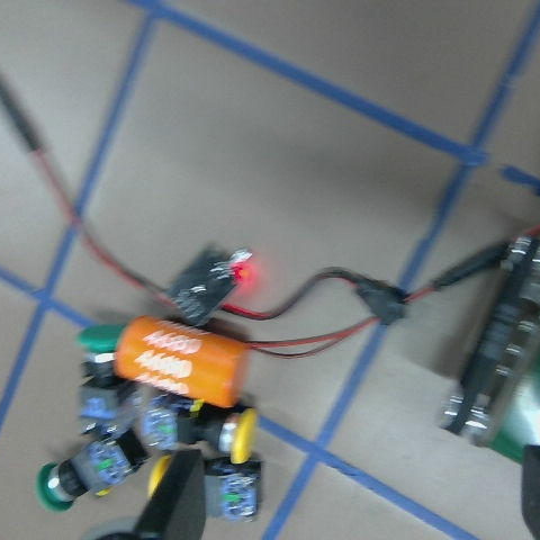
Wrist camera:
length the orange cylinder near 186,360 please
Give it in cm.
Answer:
Maybe 9.0 cm.
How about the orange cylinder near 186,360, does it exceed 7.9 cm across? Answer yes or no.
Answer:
no
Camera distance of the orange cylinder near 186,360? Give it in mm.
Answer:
I'd estimate 347 mm.
